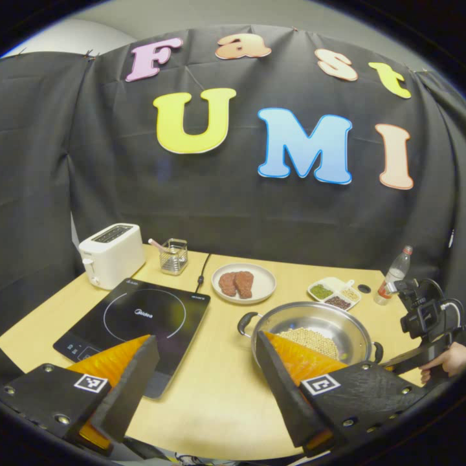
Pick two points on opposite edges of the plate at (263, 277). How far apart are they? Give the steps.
Real size ~ 21.7 cm
Edges: (212, 283), (276, 283)
Apparent size = 276 - 212 = 64 px
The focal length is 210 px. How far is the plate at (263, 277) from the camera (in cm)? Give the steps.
Distance from the camera = focal length * real size / apparent size = 210 * 21.7 / 64 = 71.2 cm
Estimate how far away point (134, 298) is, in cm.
53.9
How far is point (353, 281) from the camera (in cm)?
61.4
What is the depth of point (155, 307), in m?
0.51
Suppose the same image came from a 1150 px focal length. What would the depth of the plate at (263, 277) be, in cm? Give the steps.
Distance from the camera = focal length * real size / apparent size = 1150 * 21.7 / 64 = 389.9 cm
